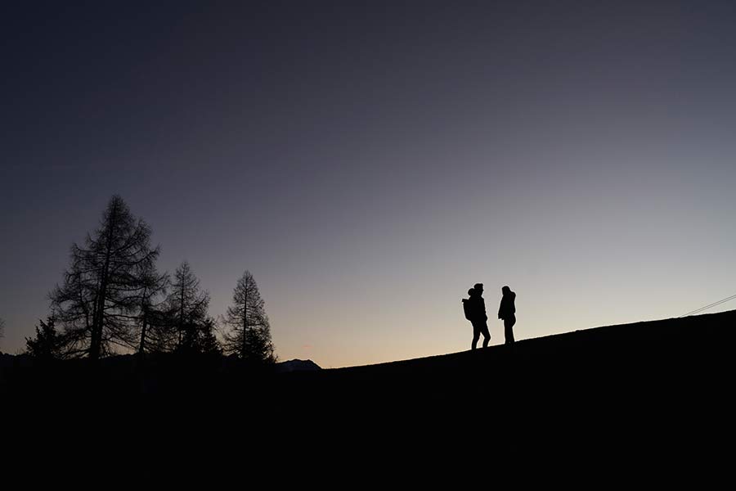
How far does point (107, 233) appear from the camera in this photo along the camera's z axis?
24.7 m

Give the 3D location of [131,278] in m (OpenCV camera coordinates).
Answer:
(-12.21, 1.71, 24.59)

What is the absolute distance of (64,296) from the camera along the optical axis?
75.9 feet

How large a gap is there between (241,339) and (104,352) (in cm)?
1653

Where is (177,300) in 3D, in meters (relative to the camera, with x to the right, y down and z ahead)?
(-14.90, 4.33, 37.38)

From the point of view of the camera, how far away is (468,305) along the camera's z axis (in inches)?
564

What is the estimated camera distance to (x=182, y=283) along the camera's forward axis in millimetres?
37938

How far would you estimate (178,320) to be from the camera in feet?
89.7

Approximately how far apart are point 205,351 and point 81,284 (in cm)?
1386

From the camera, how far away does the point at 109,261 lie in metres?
24.3

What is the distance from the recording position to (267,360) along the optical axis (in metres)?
39.6

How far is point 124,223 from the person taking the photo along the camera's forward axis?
82.8 ft

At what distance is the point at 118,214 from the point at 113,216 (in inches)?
11.4

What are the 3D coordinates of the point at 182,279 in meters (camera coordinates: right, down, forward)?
(-14.77, 2.71, 38.03)

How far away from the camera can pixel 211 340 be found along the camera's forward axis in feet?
123
